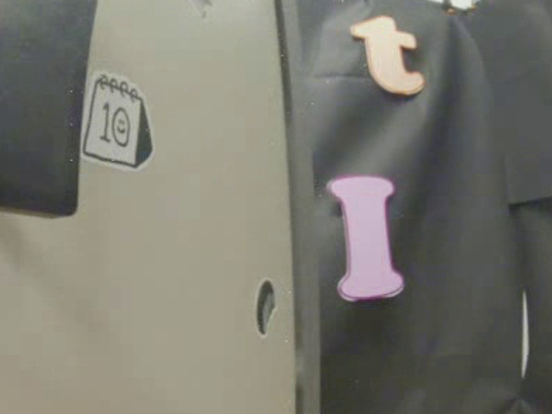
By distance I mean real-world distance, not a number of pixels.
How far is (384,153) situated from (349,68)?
268mm

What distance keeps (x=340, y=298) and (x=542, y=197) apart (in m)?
0.590

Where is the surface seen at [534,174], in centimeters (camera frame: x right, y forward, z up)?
(65.1, 104.7, 12.4)

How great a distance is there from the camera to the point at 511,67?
1126 mm

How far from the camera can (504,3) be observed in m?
1.125

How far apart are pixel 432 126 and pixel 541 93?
0.319 m

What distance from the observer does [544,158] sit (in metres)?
1.018

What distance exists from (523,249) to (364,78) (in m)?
0.636

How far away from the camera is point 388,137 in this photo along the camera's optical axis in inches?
43.44

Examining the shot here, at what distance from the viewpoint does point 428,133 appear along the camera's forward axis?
1.129 metres

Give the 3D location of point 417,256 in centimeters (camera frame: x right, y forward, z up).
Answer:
(33.5, 105.7, -12.3)

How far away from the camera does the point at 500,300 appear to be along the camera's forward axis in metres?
1.057

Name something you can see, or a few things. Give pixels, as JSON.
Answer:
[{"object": "long dark handle", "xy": [31, 43]}, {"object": "small calendar sticker", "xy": [116, 120]}, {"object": "shoe cabinet door", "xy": [26, 332]}]

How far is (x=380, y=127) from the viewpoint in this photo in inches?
43.74

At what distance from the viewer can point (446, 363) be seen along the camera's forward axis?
1.010 metres
